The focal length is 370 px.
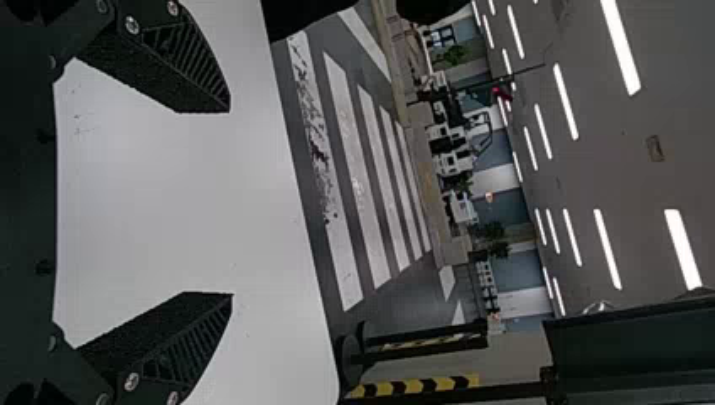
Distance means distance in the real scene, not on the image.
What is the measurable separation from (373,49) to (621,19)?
3.314m

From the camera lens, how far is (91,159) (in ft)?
1.074

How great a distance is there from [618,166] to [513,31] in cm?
517.6

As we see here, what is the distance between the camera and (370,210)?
3.619 metres

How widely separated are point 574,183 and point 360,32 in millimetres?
4721

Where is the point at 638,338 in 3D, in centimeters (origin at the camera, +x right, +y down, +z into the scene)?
(98.2, 49.1, 129.6)

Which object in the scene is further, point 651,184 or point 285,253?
point 651,184

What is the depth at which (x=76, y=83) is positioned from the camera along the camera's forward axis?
0.332 meters

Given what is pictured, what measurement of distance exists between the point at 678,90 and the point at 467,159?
6.856 m

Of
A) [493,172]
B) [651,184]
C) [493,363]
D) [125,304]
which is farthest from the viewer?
[493,172]

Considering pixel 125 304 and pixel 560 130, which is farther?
pixel 560 130

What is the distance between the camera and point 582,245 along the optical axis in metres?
7.197

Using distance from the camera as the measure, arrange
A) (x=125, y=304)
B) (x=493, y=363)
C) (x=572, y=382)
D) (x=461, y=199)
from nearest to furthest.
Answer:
(x=125, y=304)
(x=572, y=382)
(x=493, y=363)
(x=461, y=199)

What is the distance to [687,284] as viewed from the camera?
3.452m

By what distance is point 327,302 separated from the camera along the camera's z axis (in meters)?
2.327

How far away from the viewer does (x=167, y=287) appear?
0.370m

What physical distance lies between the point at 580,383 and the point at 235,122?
1393 mm

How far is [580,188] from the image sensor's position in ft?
20.749

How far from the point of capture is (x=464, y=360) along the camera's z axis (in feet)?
8.128

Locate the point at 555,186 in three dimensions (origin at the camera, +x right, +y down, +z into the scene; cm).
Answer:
(437.7, -32.8, 829.9)

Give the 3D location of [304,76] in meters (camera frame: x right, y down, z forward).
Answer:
(-0.457, -0.964, 2.839)

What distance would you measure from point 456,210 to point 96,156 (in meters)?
9.124

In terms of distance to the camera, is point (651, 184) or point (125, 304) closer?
point (125, 304)
